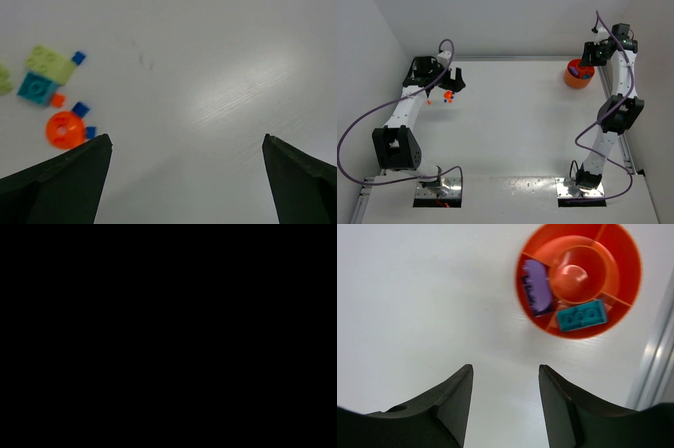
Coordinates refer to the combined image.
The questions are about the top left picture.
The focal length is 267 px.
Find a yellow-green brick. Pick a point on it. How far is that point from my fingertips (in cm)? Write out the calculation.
Where the fingertips would meet: at (185, 141), depth ≈ 14.9 cm
Yellow-green brick: at (49, 63), depth ≈ 31.5 cm
Ahead = object depth − fingertip depth = 31.5 − 14.9 = 16.6 cm
Right of the fingertips ≈ -17.0 cm
Down from the fingertips ≈ -7.2 cm
Total distance = √(ahead² + right² + down²) = √(16.6² + (-17.0)² + (-7.2)²) = 24.8 cm
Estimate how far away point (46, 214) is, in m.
0.087
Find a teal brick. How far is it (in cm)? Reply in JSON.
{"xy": [36, 87], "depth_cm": 31.2}
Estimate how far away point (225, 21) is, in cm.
36.9
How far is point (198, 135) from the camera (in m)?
0.348
